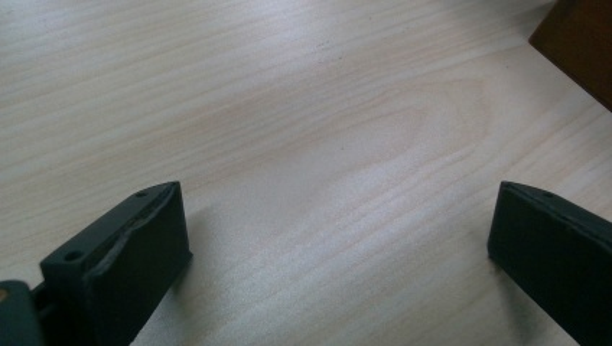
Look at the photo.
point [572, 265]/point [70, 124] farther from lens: point [70, 124]
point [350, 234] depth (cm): 10
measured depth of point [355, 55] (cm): 14
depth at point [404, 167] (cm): 11
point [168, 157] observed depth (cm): 11
